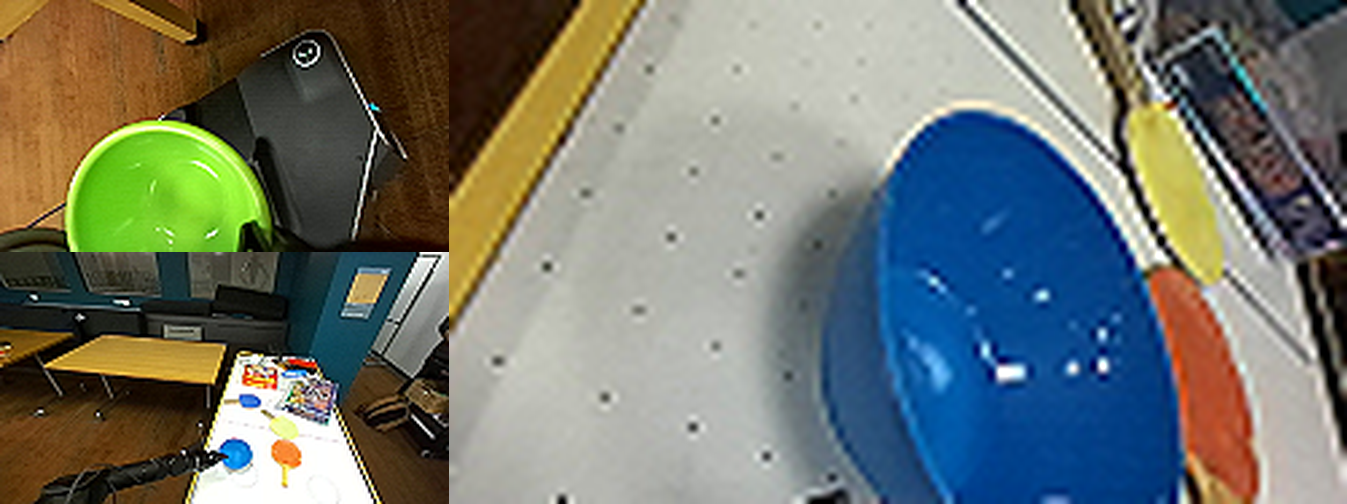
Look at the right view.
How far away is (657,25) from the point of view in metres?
0.23

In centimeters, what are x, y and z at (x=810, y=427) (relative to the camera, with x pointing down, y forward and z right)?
(5.6, 21.6, -2.8)

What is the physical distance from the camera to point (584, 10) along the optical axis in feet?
0.62

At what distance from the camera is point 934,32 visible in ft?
1.16

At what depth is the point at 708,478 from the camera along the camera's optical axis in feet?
0.62

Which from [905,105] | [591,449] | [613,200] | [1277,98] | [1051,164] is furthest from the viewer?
[1277,98]

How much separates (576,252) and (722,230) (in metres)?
0.05

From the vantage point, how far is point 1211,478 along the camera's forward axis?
379 mm

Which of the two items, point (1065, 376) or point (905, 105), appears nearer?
point (1065, 376)

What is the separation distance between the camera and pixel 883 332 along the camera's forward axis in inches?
6.15

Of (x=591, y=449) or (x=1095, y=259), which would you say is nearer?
(x=591, y=449)

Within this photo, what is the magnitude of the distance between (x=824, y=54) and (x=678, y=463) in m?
0.17

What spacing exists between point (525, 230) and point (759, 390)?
3.06 inches

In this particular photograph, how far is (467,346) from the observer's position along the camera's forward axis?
0.16 m

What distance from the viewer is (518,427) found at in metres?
0.16

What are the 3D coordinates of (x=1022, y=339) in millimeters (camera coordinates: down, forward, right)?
(37, 276, 52)

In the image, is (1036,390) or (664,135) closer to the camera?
(664,135)

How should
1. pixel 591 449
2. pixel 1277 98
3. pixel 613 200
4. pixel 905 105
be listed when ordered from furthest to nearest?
pixel 1277 98, pixel 905 105, pixel 613 200, pixel 591 449

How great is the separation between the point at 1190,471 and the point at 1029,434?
169 millimetres

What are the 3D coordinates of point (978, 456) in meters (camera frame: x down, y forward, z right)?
(0.080, 0.258, 0.032)

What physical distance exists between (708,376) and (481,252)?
0.07 metres

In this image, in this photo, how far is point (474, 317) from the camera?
0.535 feet

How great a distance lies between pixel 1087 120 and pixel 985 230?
235 mm
